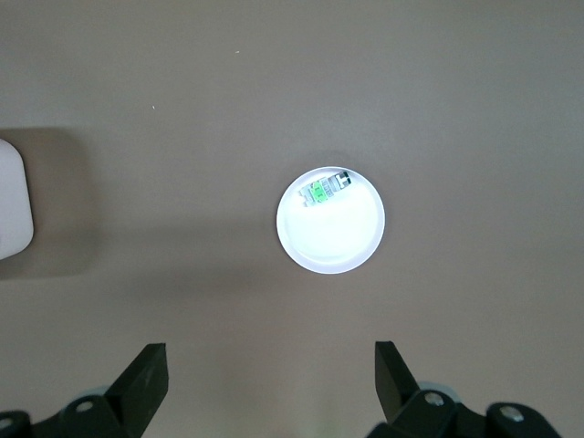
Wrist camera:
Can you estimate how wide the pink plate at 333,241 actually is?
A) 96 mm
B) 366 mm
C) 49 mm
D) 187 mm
D) 187 mm
